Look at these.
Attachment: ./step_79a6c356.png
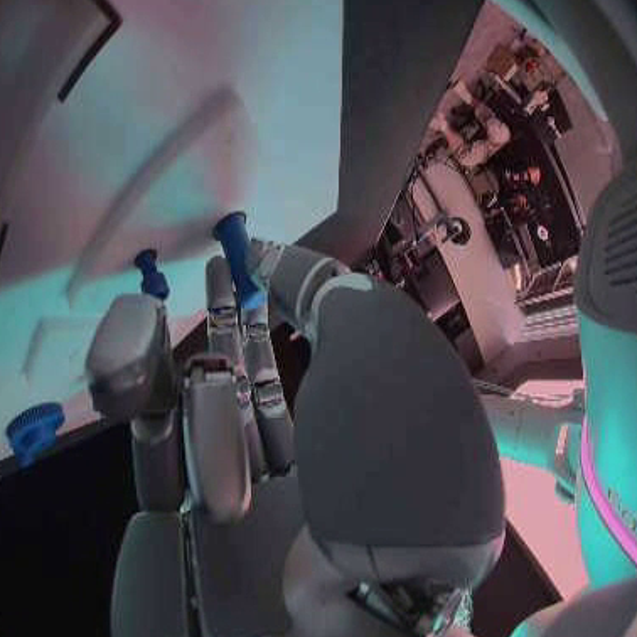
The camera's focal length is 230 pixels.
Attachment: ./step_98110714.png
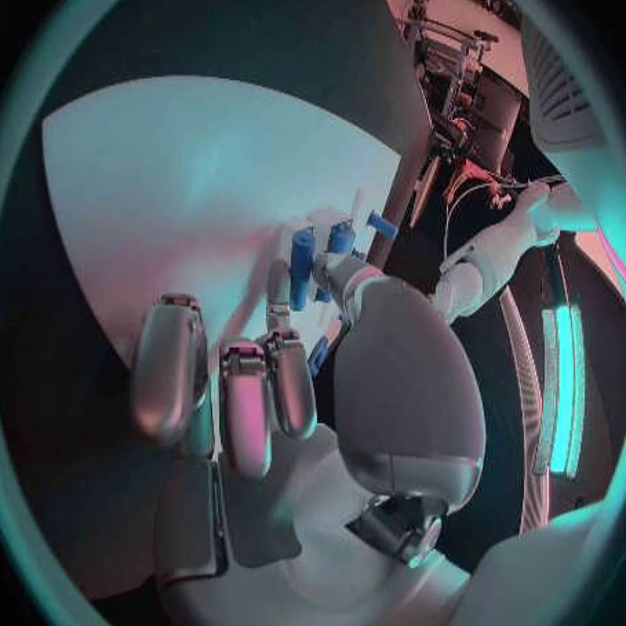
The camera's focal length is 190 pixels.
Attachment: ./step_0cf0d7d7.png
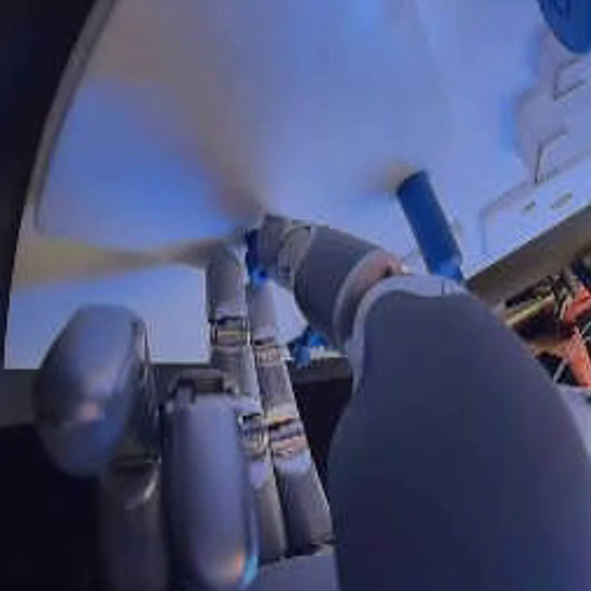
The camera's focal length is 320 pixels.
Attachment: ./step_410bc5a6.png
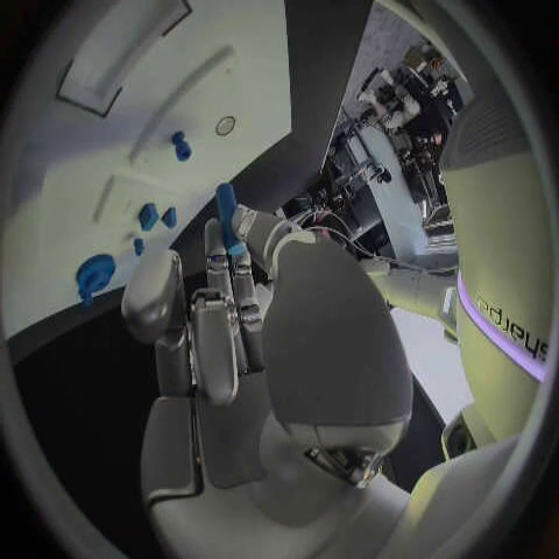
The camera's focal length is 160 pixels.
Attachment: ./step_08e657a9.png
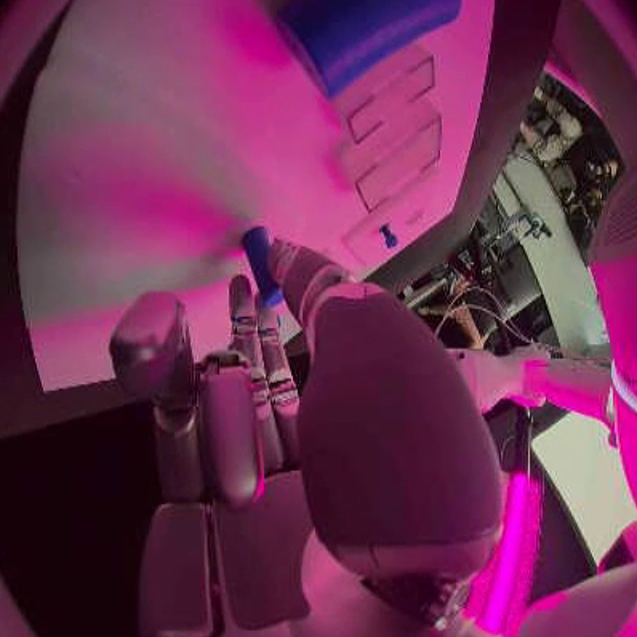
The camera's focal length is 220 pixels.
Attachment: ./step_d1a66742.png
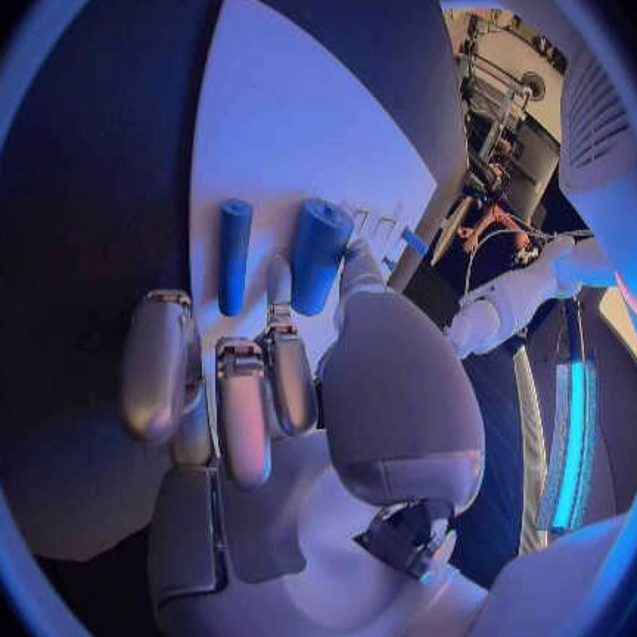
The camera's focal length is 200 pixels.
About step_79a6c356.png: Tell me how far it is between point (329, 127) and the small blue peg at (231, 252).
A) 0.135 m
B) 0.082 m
B
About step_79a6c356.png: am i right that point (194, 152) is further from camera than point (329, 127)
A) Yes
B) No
B
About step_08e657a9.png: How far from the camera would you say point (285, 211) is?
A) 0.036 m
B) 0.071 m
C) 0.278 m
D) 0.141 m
D
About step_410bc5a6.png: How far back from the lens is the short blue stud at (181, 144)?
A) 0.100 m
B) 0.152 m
A
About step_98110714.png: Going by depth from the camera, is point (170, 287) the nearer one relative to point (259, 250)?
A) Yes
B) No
A
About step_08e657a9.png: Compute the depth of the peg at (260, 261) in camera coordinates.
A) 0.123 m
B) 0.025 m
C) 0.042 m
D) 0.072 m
A
